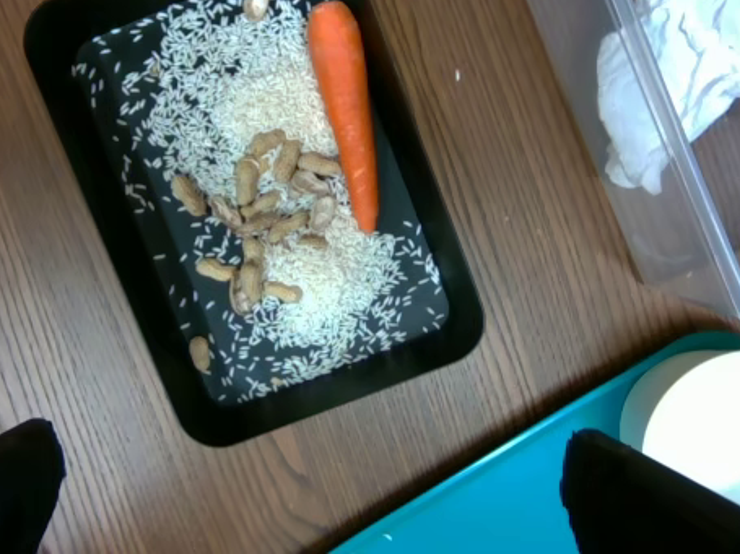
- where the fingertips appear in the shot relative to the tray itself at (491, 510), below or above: above
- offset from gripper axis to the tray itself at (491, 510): 119 millimeters right, then 231 millimeters down
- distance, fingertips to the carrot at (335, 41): 256 millimeters
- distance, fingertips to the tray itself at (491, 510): 311 millimeters
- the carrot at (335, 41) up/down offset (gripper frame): 54 millimeters up
